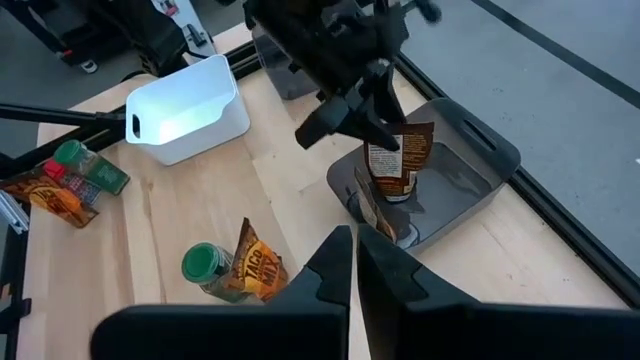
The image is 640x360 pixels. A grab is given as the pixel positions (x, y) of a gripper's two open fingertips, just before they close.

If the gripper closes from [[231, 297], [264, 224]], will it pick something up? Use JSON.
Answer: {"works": true}

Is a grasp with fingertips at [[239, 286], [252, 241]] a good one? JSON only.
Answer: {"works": false, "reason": "too_narrow"}

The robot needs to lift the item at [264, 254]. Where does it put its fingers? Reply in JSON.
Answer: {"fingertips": [[231, 297], [264, 225]]}

